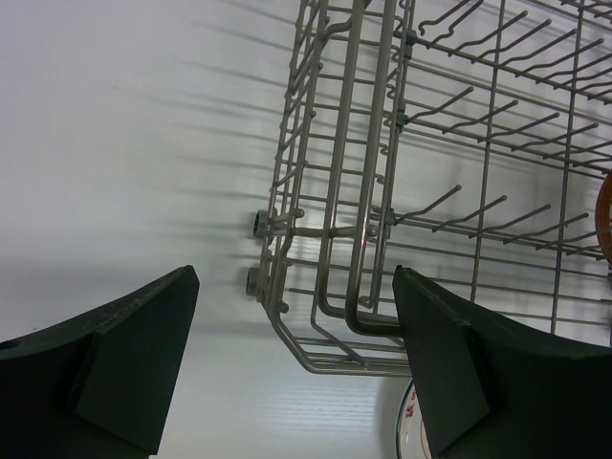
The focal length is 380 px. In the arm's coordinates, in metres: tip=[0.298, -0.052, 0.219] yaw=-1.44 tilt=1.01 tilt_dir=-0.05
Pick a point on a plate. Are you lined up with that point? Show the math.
Plate: at (411, 444)
Where the gripper would land if lowered straight down: (240, 275)
Gap right in the picture: about 0.176 m
Gap up in the picture: about -0.178 m
Picture right, in the arm's axes = (cos(yaw), sin(yaw)) = (cos(-1.44), sin(-1.44)) = (0.130, -0.991)
Picture up, in the arm's axes = (-sin(yaw), cos(yaw)) = (0.991, 0.130)
Move = gap right * picture right + gap up * picture up = 0.176 * (0.130, -0.991) + (-0.178) * (0.991, 0.130) = (-0.154, -0.198) m
New position = tip + move = (0.298, -0.052) + (-0.154, -0.198) = (0.144, -0.250) m
Distance to move = sqrt((-0.154)^2 + (-0.198)^2) = 0.251 m
Lined up (within 0.02 m)? 0.251 >= 0.02, so no
